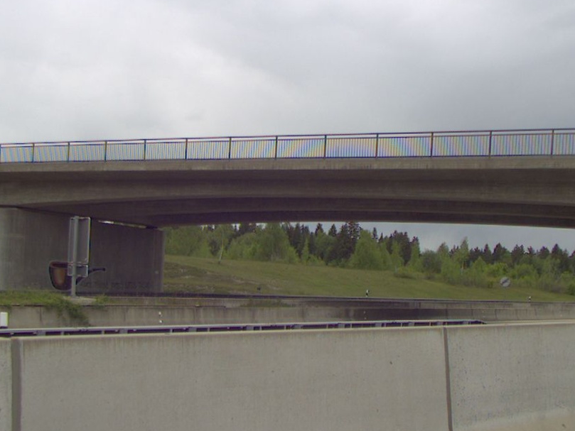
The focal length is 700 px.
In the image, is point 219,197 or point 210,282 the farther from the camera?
point 210,282

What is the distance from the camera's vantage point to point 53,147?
130 feet

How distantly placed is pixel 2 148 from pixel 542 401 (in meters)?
39.8

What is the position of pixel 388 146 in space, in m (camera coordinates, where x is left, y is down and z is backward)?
(-4.63, -3.01, -33.36)

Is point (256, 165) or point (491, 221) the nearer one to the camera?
point (256, 165)

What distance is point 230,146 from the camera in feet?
118

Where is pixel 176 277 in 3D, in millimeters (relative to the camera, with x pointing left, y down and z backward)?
(10892, 5866, -67734)

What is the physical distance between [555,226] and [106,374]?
42.6m

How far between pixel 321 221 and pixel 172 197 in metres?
11.9

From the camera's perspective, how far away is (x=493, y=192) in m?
33.5

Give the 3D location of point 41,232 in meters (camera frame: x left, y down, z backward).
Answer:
(15.74, 1.01, -43.78)

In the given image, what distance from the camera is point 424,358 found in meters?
5.51

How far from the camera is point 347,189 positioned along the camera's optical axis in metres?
35.8

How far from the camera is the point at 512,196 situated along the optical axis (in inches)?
1310

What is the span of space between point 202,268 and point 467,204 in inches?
1424

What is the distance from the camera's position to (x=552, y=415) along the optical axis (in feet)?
21.4

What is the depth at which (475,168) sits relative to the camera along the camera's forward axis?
31899 mm

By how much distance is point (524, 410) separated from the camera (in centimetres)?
627

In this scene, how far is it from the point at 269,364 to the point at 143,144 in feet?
113

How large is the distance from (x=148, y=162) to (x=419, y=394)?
3323 cm

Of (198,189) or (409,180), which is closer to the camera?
(409,180)

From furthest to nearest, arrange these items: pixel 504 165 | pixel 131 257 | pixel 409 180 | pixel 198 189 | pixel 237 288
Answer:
pixel 237 288, pixel 131 257, pixel 198 189, pixel 409 180, pixel 504 165

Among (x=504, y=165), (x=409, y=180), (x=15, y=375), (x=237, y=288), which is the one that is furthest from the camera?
(x=237, y=288)
